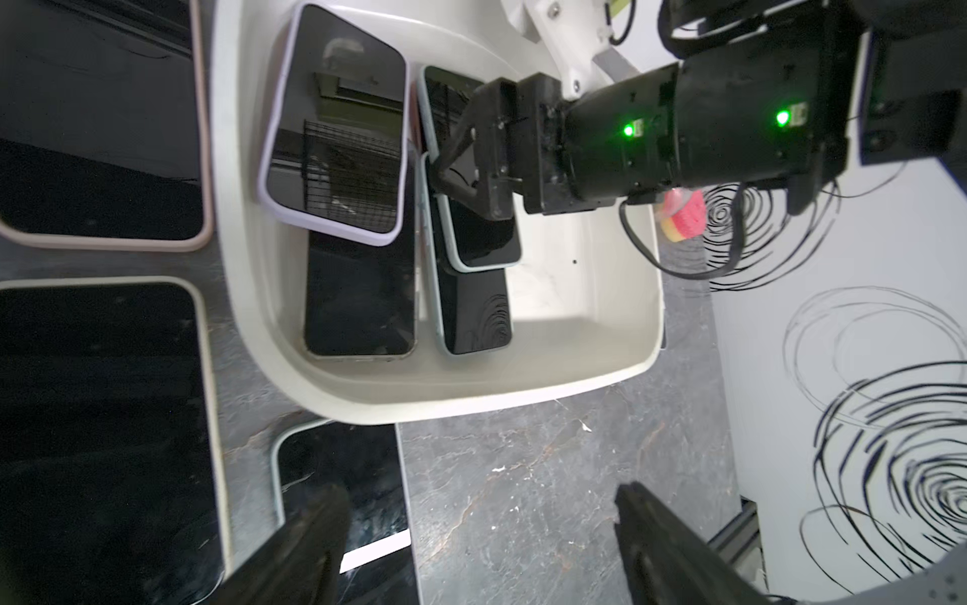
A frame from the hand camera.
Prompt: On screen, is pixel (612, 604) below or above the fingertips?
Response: Below

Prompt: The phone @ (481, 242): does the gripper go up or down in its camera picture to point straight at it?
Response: Up

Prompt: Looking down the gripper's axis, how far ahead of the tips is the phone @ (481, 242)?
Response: 19.4 centimetres

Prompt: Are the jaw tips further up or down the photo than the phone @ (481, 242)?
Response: Down

